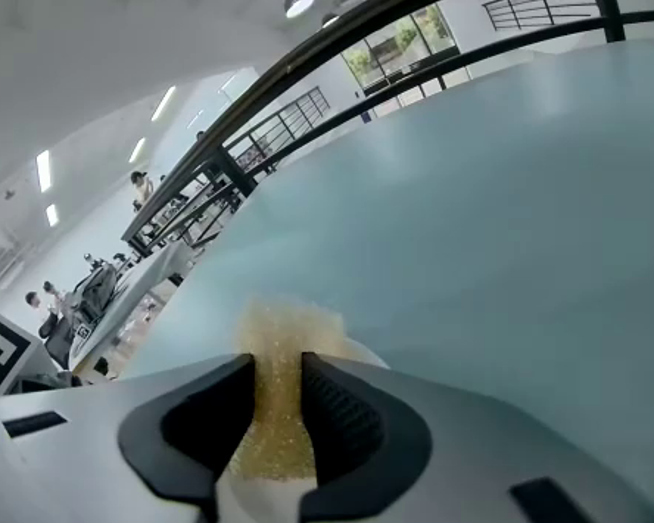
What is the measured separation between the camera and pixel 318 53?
44.2cm

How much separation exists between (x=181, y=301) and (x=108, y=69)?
9.153 ft

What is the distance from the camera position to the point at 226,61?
2.453 metres

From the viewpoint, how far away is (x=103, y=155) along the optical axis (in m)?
2.688

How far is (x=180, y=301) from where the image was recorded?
368mm

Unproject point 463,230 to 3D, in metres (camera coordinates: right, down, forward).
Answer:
(0.110, -0.023, 0.171)

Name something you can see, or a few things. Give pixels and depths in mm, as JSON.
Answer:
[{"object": "sponge", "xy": [277, 344], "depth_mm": 107}]

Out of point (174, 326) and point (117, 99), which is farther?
point (117, 99)

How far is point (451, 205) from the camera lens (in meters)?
0.194

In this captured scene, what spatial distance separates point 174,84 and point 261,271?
311.9 cm

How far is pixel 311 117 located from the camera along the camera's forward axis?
452.9cm

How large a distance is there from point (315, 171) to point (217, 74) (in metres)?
3.603

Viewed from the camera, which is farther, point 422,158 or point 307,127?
point 307,127

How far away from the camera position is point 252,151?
3126mm

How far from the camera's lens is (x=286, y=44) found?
3740mm

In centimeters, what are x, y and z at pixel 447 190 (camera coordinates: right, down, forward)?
(12.1, -6.7, 21.0)

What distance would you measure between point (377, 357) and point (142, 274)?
119.6cm

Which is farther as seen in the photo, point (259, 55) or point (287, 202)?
point (259, 55)
